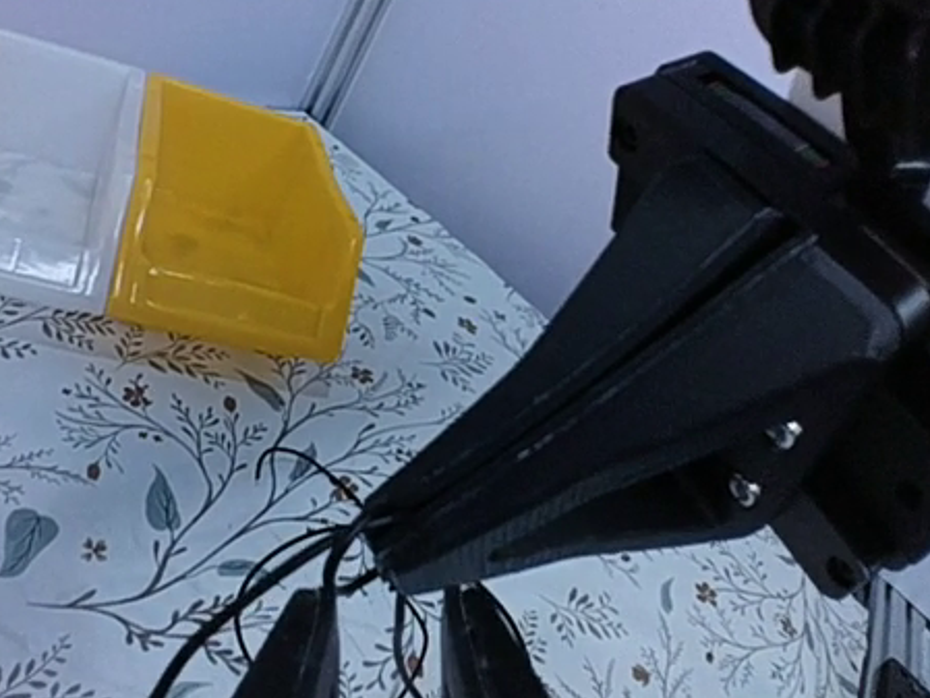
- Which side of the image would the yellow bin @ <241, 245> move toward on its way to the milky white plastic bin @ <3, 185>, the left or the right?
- left
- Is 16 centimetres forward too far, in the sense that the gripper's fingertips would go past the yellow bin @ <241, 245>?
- nope
